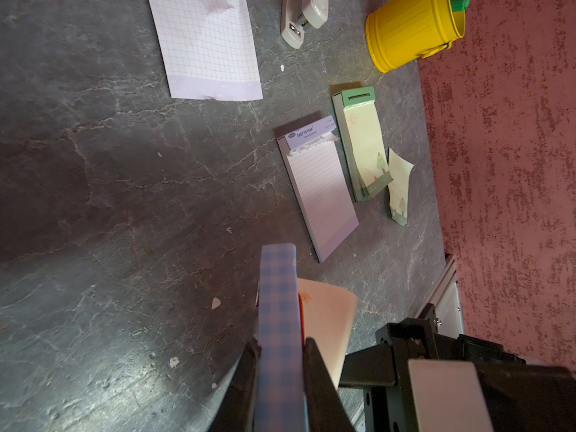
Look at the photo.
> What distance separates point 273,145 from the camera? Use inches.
10.1 inches
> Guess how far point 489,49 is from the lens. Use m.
0.525 metres
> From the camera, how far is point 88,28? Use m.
0.153 metres
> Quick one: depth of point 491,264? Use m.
0.631 metres
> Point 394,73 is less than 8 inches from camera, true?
No
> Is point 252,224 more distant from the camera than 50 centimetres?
No
